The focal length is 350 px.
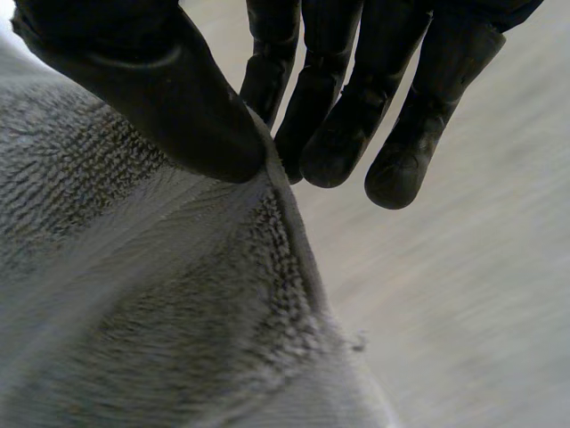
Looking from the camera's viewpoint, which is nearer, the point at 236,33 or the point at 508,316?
the point at 508,316

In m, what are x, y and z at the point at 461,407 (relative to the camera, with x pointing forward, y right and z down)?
(0.470, 0.244, 0.266)

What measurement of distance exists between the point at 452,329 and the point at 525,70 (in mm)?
369

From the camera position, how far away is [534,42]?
1.552ft

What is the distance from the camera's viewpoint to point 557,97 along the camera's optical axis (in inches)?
17.93

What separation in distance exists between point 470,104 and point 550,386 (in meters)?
0.381

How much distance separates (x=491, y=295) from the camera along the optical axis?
1.534 ft

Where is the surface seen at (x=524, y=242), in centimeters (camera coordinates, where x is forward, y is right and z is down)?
(45.6, 31.8, 4.1)

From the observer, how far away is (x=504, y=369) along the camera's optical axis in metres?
0.452

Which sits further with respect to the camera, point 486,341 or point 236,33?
point 236,33

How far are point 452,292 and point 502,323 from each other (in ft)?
0.225

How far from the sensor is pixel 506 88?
19.05 inches

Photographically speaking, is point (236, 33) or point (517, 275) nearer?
point (517, 275)

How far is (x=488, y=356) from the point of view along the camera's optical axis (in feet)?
1.515

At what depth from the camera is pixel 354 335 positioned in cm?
54.9

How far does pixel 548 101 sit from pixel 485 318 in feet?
0.985

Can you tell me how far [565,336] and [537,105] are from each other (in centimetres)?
29.7

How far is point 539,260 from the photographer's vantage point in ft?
1.465

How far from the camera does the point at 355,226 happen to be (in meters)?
0.566

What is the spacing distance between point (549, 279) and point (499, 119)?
0.222 metres

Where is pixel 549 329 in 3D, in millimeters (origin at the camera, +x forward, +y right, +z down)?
(435, 335, 148)
